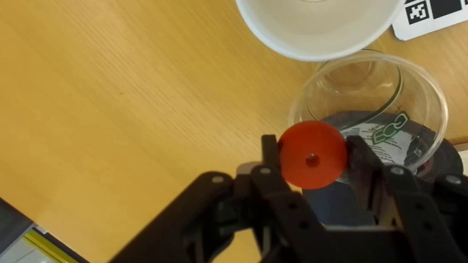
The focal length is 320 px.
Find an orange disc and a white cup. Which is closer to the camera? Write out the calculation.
Orange disc: at (312, 146), depth ≈ 16.4 cm
White cup: at (316, 21), depth ≈ 22.7 cm
Depths: 16.4 < 22.7
Closer: orange disc
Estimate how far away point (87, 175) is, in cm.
42.9
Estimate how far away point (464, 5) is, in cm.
24.7
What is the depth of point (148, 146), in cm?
38.6
